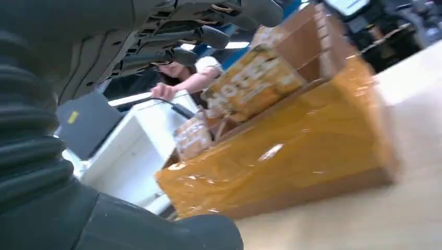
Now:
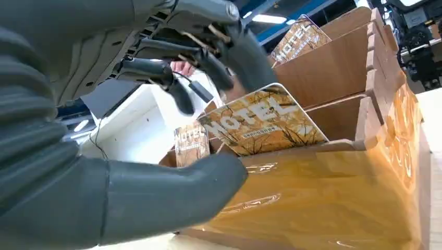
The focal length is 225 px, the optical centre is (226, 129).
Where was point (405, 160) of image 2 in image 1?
[365, 93]
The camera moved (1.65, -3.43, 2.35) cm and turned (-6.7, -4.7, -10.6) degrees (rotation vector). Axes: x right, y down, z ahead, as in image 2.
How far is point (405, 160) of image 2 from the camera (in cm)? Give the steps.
Match in image 1: (365, 93)
Lens distortion: small
Without the rotation = (365, 93) rotated by (6.7, 4.7, 10.6) degrees = (402, 93)
Parallax in y = 93 - 160 = -67 px
Pixels from centre = 93 - 129 = -36 px
Depth = (focal length × move down - pixels from centre × move ahead) / parallax = (225 × (-3.43) - (-36) × 2.35) / (-67) = (-771.75 - (-84.6)) / (-67) = -687.15 / (-67) = 10.3 cm
